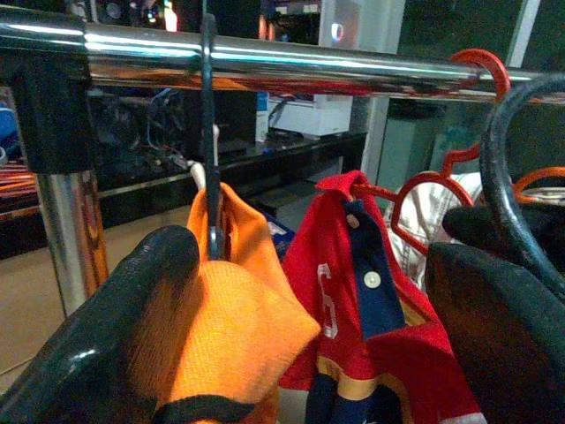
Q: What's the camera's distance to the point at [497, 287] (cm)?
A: 7.1 cm
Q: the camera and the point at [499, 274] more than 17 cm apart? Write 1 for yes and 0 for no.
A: 0
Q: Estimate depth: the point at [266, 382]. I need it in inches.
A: 3.8 in
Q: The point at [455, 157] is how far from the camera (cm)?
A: 22.4 cm
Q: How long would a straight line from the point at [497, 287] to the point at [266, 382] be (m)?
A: 0.061 m
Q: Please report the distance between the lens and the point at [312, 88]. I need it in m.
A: 0.173 m
